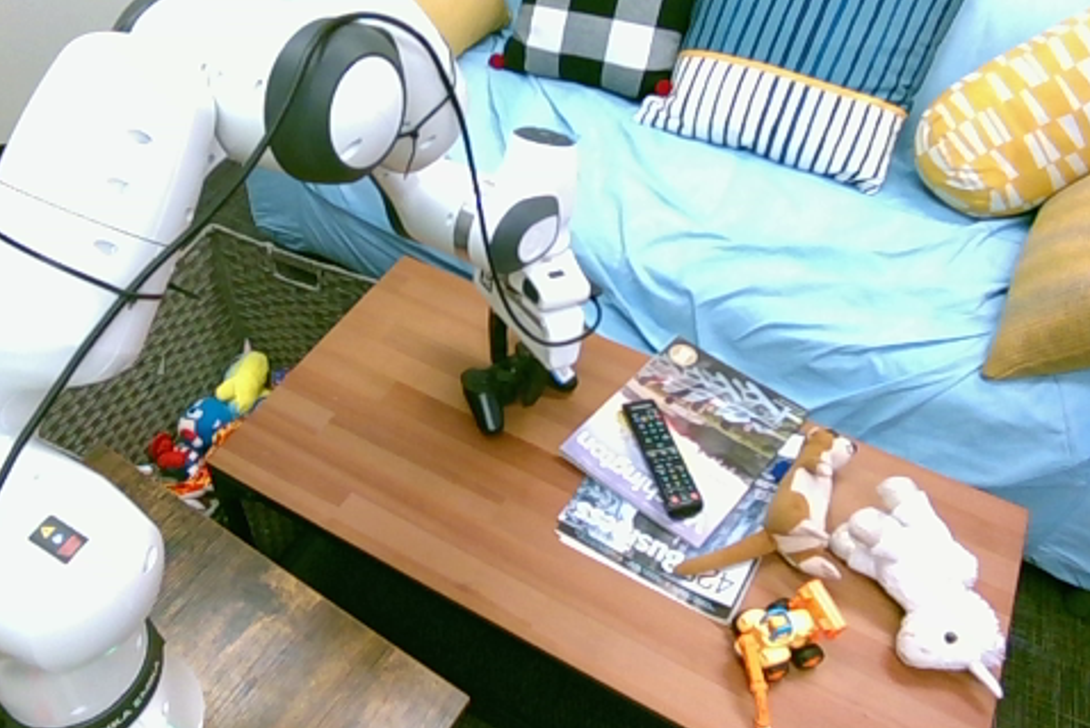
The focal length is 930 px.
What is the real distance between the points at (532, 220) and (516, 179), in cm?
5.1
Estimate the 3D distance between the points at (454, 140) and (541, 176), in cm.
25.0
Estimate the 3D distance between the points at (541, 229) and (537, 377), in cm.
24.4
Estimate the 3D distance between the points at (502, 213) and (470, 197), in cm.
4.2
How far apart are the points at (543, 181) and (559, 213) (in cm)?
3.8
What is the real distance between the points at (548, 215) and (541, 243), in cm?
3.0
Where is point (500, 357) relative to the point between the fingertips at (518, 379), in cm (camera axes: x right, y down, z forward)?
-2.3, -3.0, 1.9
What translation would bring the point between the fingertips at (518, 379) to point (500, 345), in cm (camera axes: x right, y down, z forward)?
-2.4, -4.5, 0.6
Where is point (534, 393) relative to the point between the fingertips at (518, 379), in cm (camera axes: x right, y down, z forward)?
1.7, 1.5, -4.9
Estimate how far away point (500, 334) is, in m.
1.219
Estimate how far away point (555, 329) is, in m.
1.058
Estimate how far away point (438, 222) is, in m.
0.983
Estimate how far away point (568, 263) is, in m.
1.075
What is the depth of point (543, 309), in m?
1.050
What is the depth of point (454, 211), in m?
0.972
